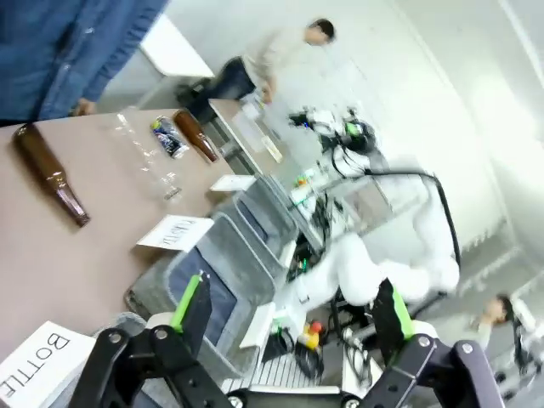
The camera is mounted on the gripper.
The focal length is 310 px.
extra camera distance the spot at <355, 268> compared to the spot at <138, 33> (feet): 0.9
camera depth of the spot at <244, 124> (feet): 6.3
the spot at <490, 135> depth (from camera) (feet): 7.9
